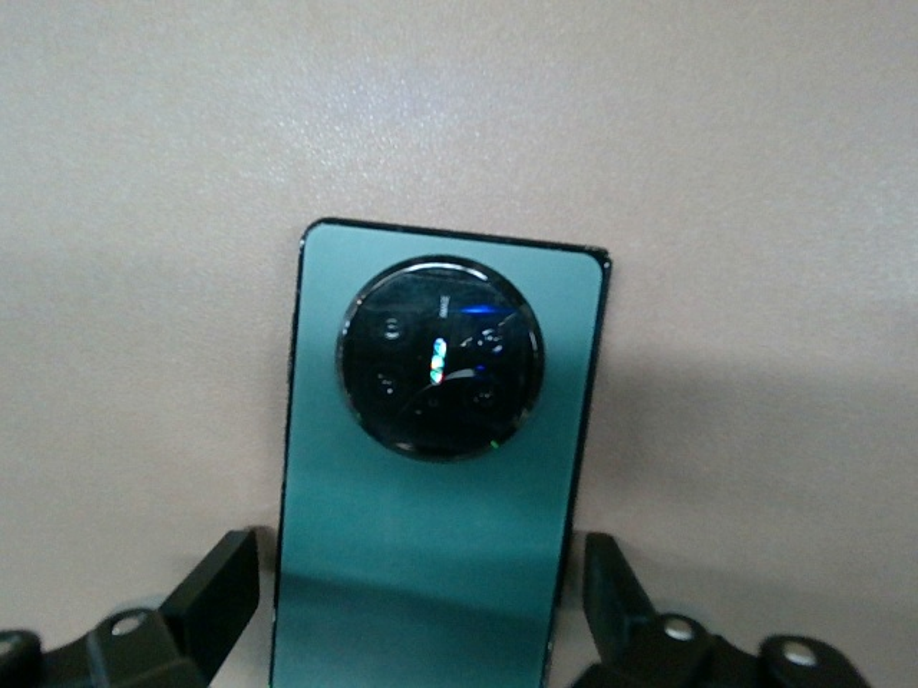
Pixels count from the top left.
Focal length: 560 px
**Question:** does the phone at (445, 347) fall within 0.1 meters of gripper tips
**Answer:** yes

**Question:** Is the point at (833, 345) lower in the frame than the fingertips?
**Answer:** no

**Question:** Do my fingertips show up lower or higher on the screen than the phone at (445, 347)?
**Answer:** lower

